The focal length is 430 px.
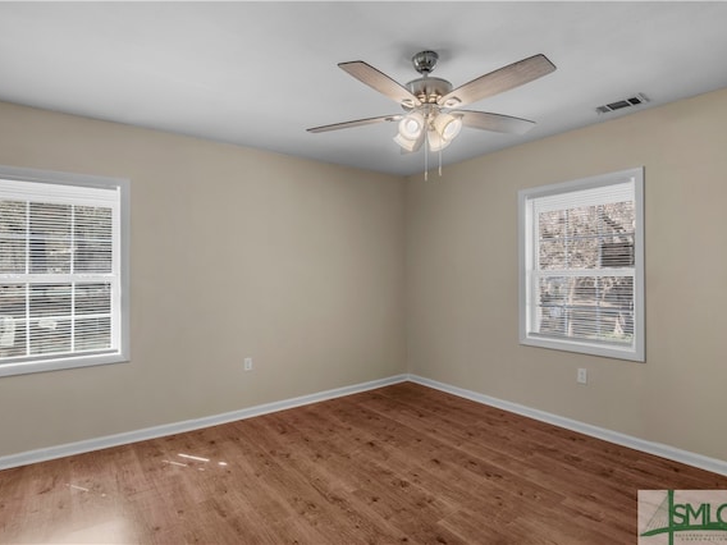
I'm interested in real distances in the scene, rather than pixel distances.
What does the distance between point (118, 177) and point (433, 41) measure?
8.48 ft

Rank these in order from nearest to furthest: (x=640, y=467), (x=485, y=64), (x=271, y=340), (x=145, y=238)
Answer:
(x=485, y=64), (x=640, y=467), (x=145, y=238), (x=271, y=340)

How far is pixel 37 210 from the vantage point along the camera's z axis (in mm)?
3064

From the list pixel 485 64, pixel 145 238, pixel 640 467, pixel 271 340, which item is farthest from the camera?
pixel 271 340

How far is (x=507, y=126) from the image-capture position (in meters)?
2.33

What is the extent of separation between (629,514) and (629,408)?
1.12m

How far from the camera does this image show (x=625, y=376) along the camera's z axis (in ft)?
10.8

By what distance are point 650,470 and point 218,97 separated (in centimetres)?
382

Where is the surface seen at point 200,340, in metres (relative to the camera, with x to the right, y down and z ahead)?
(-1.43, 0.60, 3.71)

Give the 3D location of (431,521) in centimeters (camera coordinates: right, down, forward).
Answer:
(37, 134, 230)

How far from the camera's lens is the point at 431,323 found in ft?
16.1

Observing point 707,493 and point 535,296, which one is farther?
point 535,296

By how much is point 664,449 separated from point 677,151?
2.11 m

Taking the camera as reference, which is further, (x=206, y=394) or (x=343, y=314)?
(x=343, y=314)

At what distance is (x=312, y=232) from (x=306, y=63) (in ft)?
7.17

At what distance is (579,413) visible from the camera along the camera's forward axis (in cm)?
356

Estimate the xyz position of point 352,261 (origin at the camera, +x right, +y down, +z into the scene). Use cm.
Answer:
(-12, -12, 477)

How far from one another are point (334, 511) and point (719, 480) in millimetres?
2440

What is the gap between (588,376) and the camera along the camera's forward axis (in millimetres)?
3504

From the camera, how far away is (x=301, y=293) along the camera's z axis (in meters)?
4.36

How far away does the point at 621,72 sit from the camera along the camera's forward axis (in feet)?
8.36

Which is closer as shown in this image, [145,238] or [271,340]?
[145,238]

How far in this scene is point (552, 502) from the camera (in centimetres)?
248
